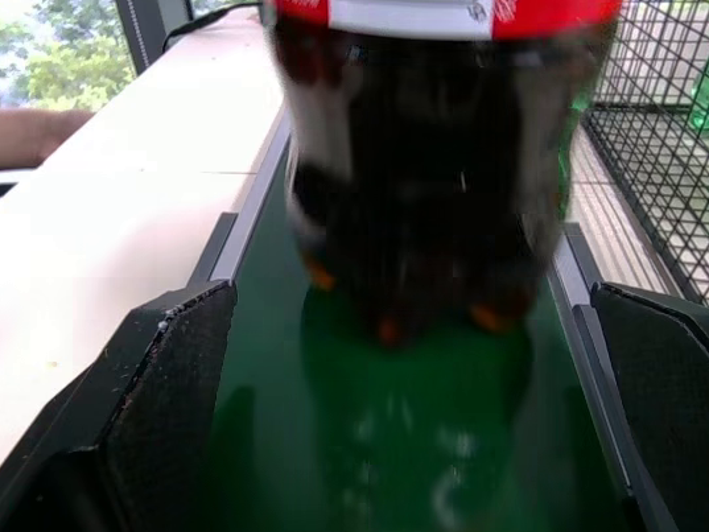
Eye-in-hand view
For the spot at pixel <614, 156> versus the spot at pixel <163, 404>, the deeper object is the spot at pixel <614, 156>.
Looking through the camera, the spot at pixel <378, 482> is about 0.094 meters away.
From the lens, the spot at pixel <664, 482> is about 0.075 meters away.
In the real scene, the spot at pixel <378, 482> and the spot at pixel <505, 445> are separated by 0.025 meters, point to point.
